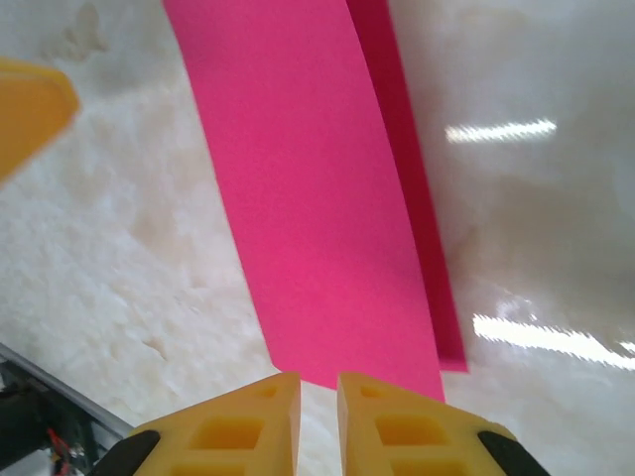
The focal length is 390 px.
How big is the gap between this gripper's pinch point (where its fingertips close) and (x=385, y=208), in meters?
0.068

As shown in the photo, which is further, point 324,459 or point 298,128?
point 324,459

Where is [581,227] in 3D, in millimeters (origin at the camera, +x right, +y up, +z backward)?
(73, 4, -107)

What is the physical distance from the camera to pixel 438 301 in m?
0.136

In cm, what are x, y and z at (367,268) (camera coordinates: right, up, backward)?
(1.9, -1.0, -14.7)

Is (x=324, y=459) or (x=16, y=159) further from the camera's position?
(x=324, y=459)

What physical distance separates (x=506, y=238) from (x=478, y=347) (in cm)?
3.9

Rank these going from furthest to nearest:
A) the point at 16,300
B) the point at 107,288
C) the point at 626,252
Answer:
1. the point at 16,300
2. the point at 107,288
3. the point at 626,252

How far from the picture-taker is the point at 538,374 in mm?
122

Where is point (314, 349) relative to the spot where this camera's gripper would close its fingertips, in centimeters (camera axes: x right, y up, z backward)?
(-0.2, -1.2, -7.9)

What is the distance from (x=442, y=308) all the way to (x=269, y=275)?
7.8 cm

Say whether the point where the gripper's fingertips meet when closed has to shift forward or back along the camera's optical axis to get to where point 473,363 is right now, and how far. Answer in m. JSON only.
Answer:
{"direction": "forward", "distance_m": 0.041}

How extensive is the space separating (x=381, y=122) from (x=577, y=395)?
10.5cm

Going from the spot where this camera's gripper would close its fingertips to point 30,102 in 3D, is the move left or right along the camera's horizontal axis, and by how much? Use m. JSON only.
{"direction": "left", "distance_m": 0.083}

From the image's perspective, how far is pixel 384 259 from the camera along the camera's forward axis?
0.465 feet

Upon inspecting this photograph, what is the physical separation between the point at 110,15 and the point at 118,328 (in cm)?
20.0

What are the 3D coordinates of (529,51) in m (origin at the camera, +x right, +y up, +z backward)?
(0.057, 0.052, -0.104)

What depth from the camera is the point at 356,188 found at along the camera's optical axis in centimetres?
14.2

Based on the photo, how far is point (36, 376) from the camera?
39.7 cm

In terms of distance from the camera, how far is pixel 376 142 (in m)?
0.133

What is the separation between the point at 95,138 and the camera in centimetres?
23.6

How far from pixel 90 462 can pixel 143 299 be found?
0.226 m

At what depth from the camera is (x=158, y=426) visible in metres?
0.065

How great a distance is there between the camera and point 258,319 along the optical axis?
7.49 inches

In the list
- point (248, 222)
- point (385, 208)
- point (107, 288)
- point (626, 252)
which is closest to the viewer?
point (626, 252)

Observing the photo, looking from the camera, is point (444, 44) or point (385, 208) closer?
point (444, 44)

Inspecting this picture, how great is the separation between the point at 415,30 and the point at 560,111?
1.92 inches
